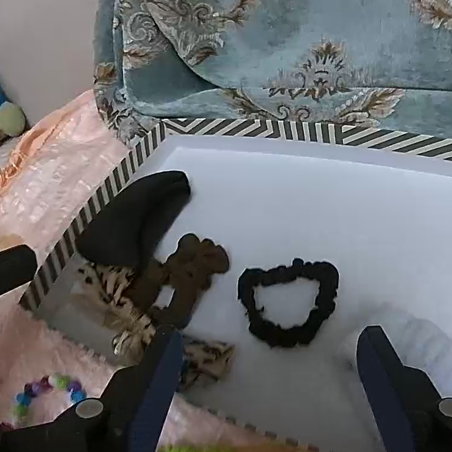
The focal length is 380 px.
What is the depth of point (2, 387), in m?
0.23
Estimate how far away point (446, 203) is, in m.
0.26
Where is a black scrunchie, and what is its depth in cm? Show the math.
Pixel: (323, 272)
Endpoints: (247, 313), (336, 294)
Size in pixels = √((336 − 247)² + (313 − 294)²) = 91 px
Physical size ≈ 5.6 cm
Depth = focal length × physical size / size in pixels = 380 × 5.6 / 91 = 23.4 cm
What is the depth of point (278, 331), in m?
0.22
